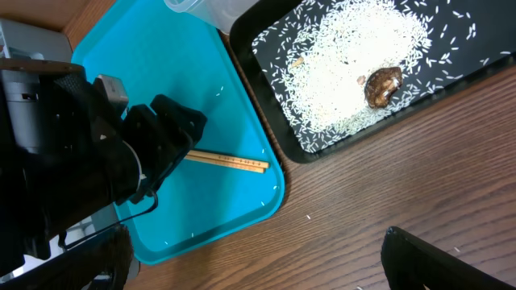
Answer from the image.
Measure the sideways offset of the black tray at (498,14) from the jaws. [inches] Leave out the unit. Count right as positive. +8.5
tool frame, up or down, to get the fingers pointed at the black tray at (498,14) up
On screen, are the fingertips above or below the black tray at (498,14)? below
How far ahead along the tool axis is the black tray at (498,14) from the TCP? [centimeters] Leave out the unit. 18.9
